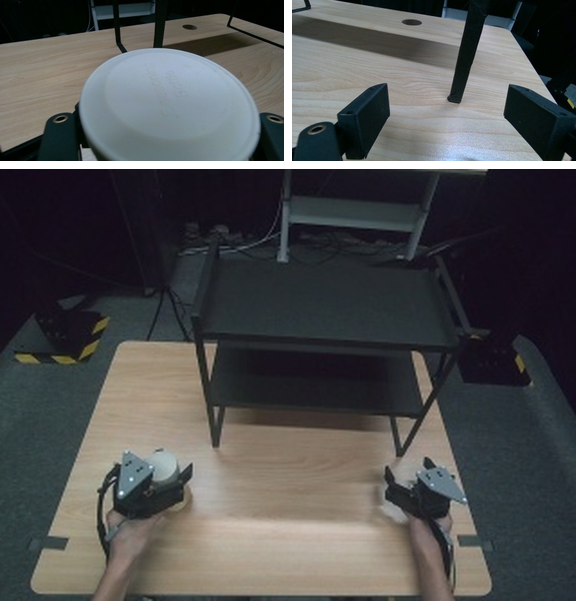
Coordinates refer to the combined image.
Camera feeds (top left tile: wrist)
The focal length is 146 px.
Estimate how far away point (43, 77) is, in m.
0.312
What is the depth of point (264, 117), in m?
0.073
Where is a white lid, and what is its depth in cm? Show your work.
Location: (171, 107)
Endpoints: (80, 104), (255, 104)
Span in the image = 255 - 80 = 175 px
Physical span ≈ 8.6 cm
Depth = focal length × physical span / span in the image = 146 × 8.6 / 175 = 7.2 cm
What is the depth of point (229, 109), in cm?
6.9
